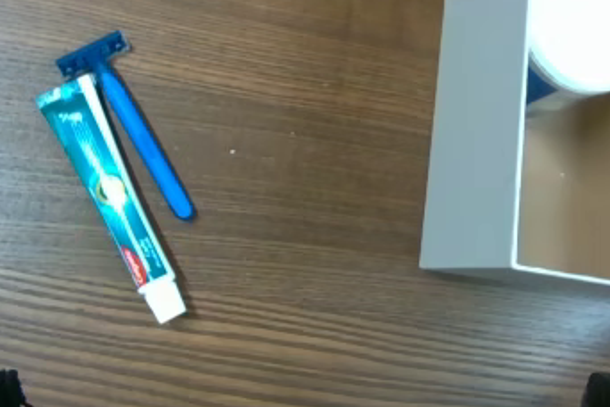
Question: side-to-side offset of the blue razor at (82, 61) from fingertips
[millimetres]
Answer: left: 124

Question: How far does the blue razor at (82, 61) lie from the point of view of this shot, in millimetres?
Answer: 327

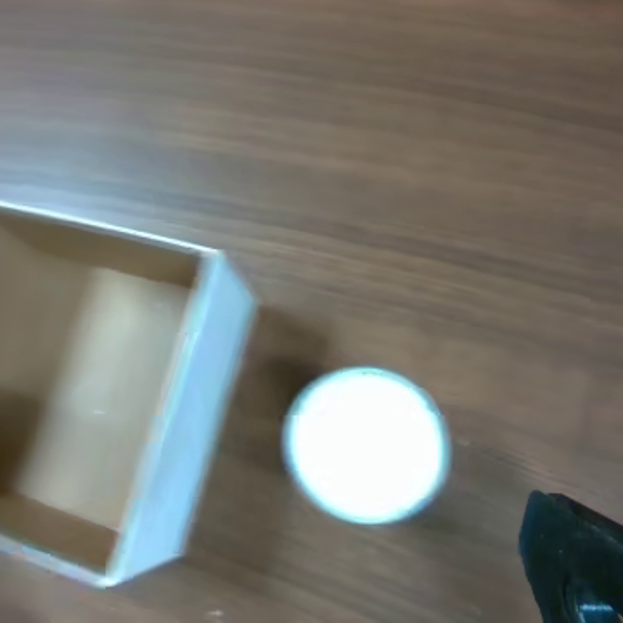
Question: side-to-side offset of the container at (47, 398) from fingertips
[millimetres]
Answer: left: 166

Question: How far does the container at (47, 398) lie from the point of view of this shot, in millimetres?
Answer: 420

